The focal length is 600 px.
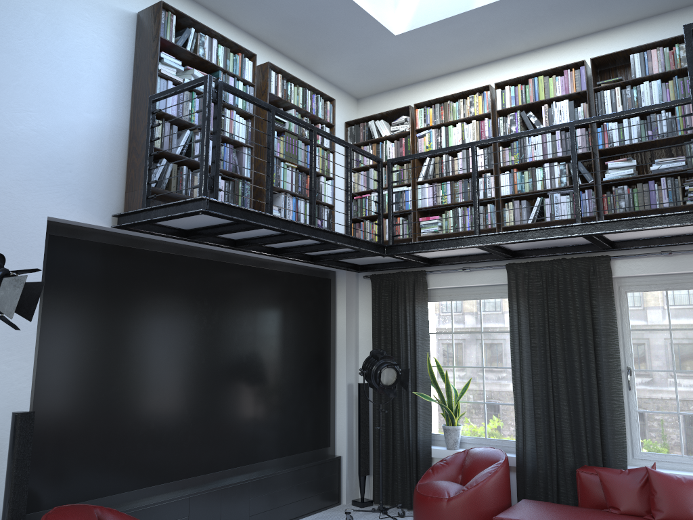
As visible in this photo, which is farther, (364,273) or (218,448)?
(364,273)

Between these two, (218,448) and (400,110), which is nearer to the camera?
(218,448)

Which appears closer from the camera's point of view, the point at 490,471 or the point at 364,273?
the point at 490,471

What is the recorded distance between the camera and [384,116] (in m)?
6.72

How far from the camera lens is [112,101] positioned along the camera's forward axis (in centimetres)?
440

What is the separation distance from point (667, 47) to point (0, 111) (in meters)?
5.11

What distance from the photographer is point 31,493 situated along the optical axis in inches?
148

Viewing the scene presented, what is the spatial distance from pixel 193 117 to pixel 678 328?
4353 mm

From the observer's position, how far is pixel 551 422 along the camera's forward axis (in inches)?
207

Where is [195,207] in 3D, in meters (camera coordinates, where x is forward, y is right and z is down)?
(3.83, -0.97, -0.18)

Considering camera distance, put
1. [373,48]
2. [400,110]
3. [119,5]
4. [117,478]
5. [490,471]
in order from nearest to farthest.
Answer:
[117,478], [119,5], [490,471], [373,48], [400,110]

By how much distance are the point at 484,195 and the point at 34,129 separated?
3.88 meters

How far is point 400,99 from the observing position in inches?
270

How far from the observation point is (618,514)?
443 centimetres

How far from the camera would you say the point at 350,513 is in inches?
230

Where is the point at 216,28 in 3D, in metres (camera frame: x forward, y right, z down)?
(5.37, -1.16, -1.86)

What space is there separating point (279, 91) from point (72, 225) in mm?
2309

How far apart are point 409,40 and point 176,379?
3777 mm

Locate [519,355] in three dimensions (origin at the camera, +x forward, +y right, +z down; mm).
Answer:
(5564, 1604, 1105)

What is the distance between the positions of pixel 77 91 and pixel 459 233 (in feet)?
11.8

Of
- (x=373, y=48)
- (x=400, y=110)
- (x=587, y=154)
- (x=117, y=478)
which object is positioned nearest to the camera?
(x=117, y=478)

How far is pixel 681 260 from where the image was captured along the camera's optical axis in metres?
5.00

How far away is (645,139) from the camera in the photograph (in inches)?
199
